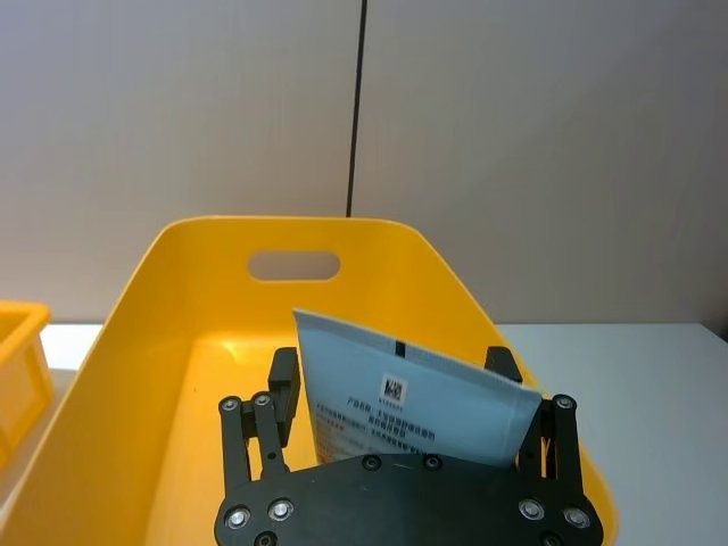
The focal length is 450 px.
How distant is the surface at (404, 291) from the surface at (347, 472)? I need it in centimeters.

I get 27.5 cm.

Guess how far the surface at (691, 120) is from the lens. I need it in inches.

Approximately 15.5 in.

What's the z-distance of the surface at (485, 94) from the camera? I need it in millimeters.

I'd estimate 364 mm.

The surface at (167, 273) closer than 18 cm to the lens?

no

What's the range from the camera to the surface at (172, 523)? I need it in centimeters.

The depth is 25.6 cm.

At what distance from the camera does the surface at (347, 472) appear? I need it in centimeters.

11.7 cm or so.

